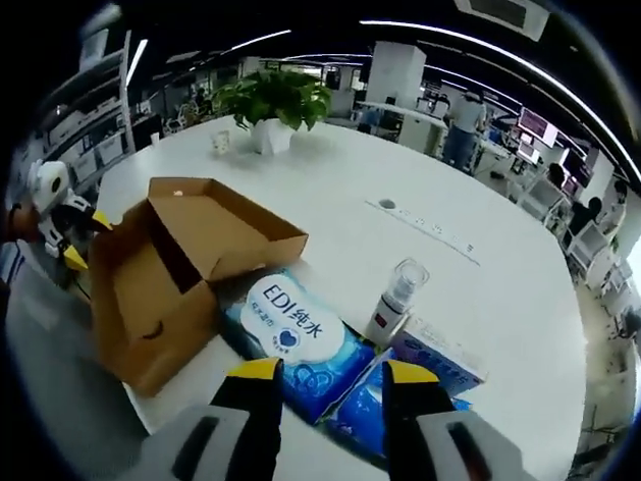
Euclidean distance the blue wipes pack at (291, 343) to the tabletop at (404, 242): 29 centimetres
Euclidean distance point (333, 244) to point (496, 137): 532 centimetres
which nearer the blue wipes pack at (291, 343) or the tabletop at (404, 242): the blue wipes pack
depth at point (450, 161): 223 centimetres
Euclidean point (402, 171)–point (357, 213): 33 centimetres
